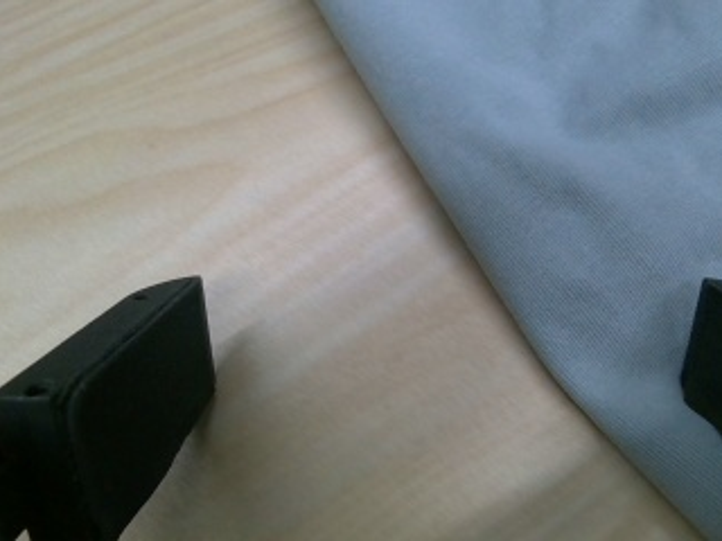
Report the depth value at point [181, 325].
7.9 centimetres

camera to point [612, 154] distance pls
9.9 centimetres

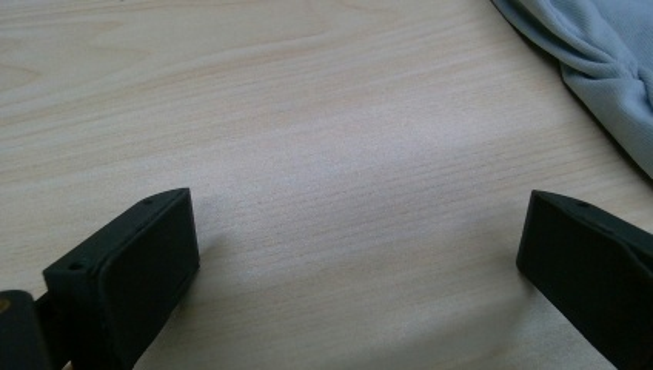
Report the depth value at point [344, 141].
11.6 centimetres

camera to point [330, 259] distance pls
9.9 centimetres

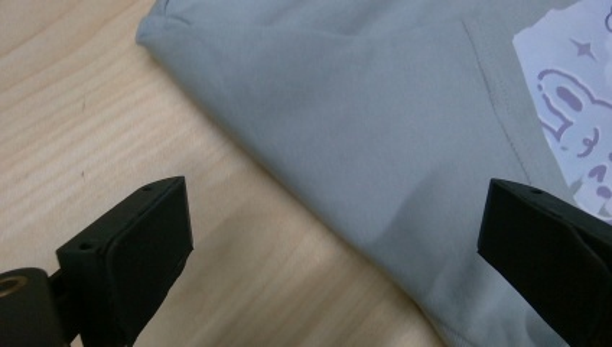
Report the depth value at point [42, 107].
11.9 centimetres

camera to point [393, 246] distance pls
12.0 centimetres

